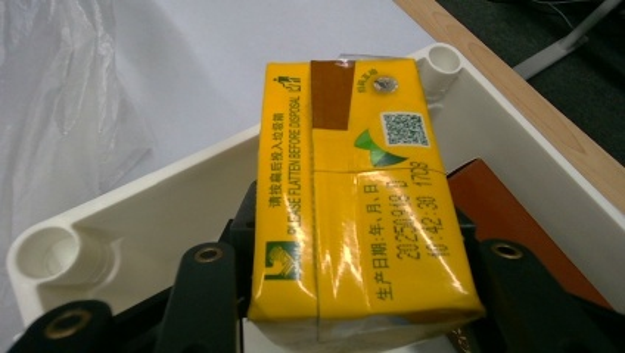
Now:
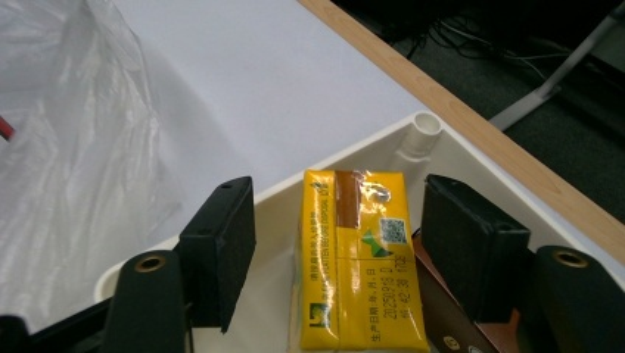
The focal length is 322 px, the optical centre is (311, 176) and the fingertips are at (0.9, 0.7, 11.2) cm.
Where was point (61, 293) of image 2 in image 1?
out of view
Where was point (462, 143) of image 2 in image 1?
[484, 85]
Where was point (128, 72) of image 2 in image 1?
out of view
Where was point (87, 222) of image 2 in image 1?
[10, 169]
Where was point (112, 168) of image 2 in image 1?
[45, 103]
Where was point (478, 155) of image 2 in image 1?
[503, 101]
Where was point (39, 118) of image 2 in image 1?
out of view
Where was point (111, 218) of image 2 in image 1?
[45, 164]
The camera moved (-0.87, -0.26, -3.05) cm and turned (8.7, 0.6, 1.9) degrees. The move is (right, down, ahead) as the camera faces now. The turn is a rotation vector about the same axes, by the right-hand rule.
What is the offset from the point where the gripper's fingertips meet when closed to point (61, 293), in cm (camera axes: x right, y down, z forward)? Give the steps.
Match in image 1: out of view, so can't triangulate
Depth ≈ 12.5 cm
Right of the camera ≈ -9.9 cm
Down from the camera ≈ 4.6 cm
Offset = (right, down, depth) − fingertips = (-9.9, 4.6, 12.5) − (0.9, 0.7, 11.2) = (-10.8, 3.9, 1.3) cm
Would the fingertips close on that exact spot? no
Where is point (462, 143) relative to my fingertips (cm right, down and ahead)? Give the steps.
Match in image 1: (484, 85)
Lens distortion: small
With the camera's turn undone = (484, 85) rotated by (-8.7, -0.6, -1.9) degrees = (472, 131)
Disparity in y = 131 − 143 = -12 px
Pixels from centre = 131 − 176 = -45 px
Depth = (focal length × move down − pixels from centre × move ahead) ÷ disparity = (322 × (-0.26) − (-45) × (-3.05)) ÷ (-12) = (-83.72 − 137.25) ÷ (-12) = -220.97 ÷ (-12) = 18.4 cm
Right of the camera = (x − centre x) × depth ÷ focal length = (462 − 311) × 18.4 ÷ 322 = 8.6 cm
Down from the camera = (y − centre y) × depth ÷ focal length = (143 − 176) × 18.4 ÷ 322 = -1.9 cm
Offset = (right, down, depth) − fingertips = (8.6, -1.9, 18.4) − (0.9, 0.7, 11.2) = (7.7, -2.6, 7.2) cm
Would the fingertips close on that exact spot? no
